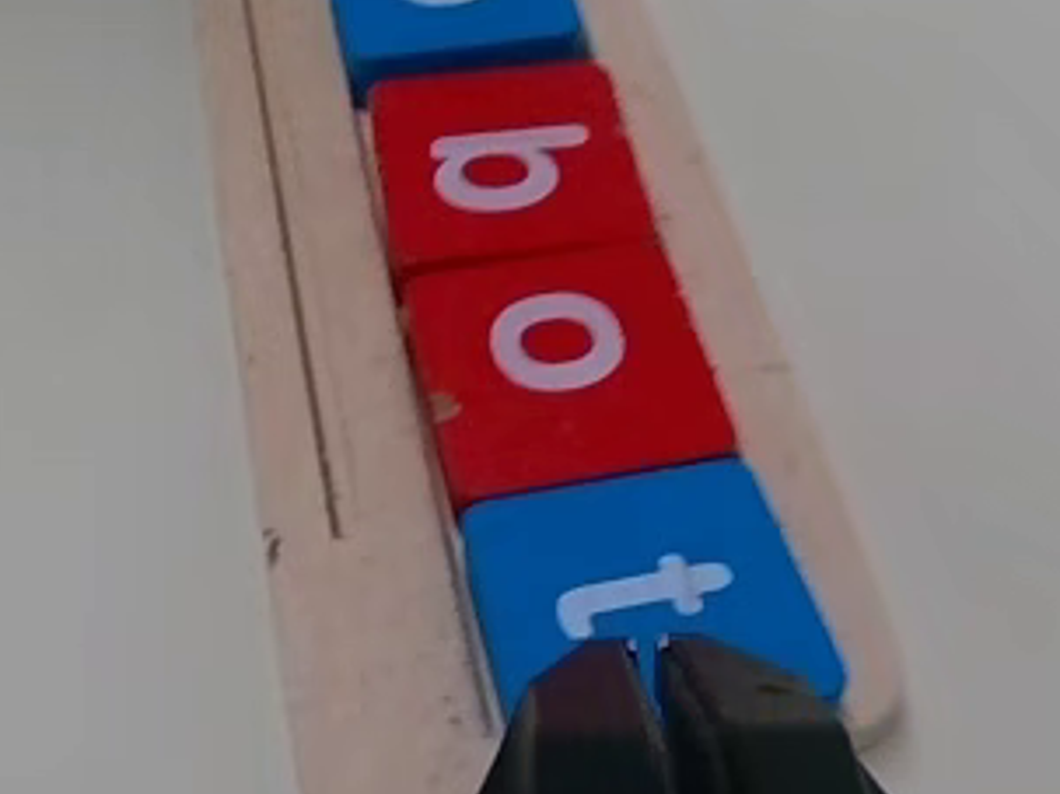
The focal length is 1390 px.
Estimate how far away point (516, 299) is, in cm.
16.4
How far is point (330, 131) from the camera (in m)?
0.18
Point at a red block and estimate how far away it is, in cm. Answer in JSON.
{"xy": [564, 372], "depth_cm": 15.9}
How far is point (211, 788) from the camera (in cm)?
14.4
